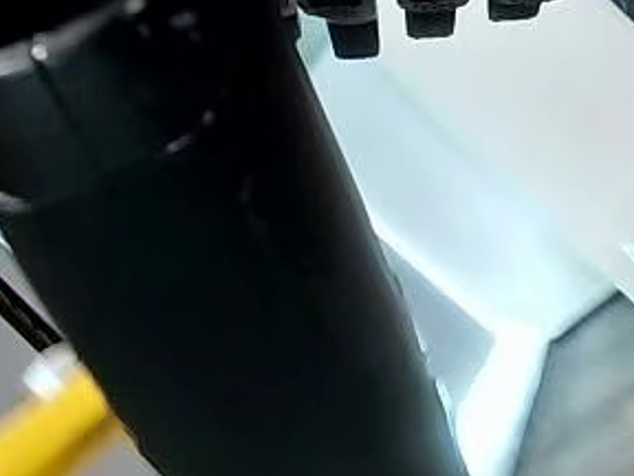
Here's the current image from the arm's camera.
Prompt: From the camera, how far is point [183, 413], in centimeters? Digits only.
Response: 6.5

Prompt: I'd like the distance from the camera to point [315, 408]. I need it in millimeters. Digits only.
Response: 66

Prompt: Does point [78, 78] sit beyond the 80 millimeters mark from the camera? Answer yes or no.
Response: No.

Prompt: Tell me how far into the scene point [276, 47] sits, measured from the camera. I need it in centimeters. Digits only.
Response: 5.6

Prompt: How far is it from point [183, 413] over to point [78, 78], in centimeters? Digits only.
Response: 3.2

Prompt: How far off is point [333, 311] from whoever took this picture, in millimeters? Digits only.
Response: 63

